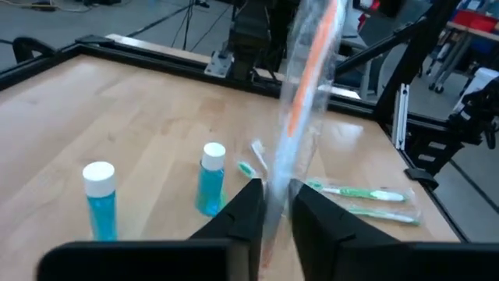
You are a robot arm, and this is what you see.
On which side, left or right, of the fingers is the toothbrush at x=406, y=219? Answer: right
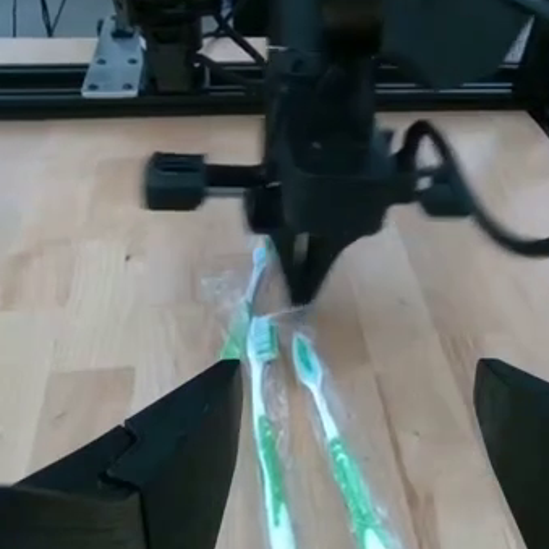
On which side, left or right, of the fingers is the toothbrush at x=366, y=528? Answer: right
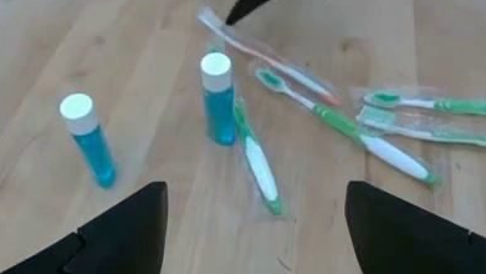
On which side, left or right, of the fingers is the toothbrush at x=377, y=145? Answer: right
